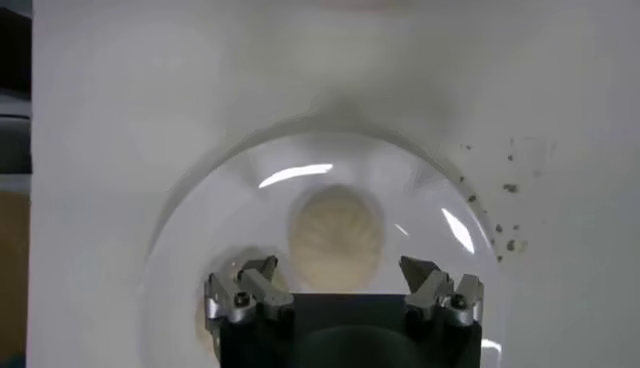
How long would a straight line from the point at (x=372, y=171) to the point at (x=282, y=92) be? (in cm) 11.2 cm
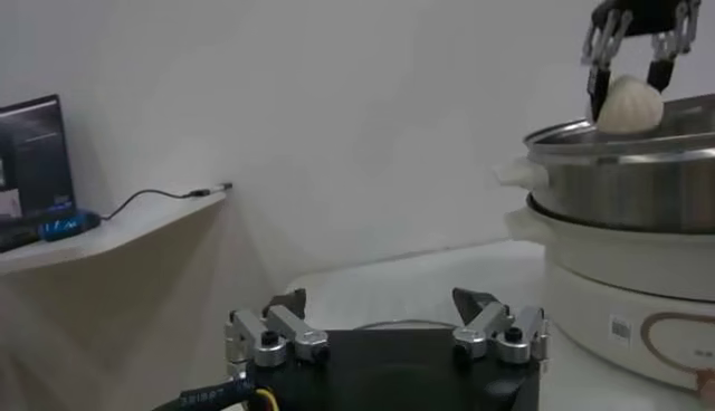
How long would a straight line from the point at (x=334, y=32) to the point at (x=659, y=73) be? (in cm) 49.9 cm
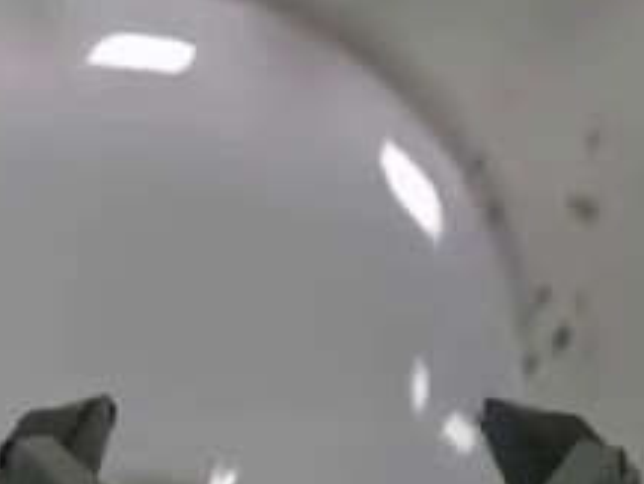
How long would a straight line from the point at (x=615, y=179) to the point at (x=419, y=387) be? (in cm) 12.7 cm
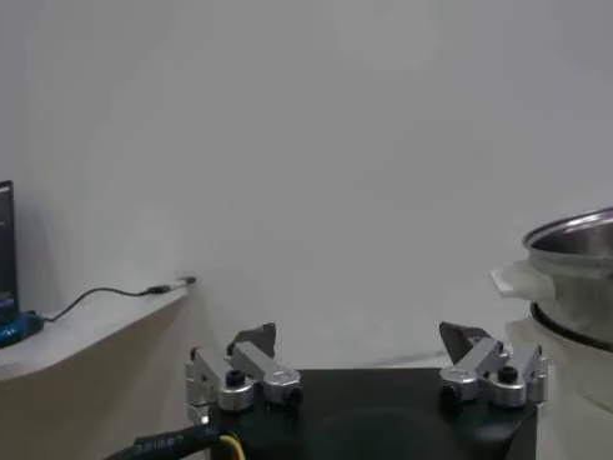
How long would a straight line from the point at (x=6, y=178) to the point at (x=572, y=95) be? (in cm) 103.4 cm
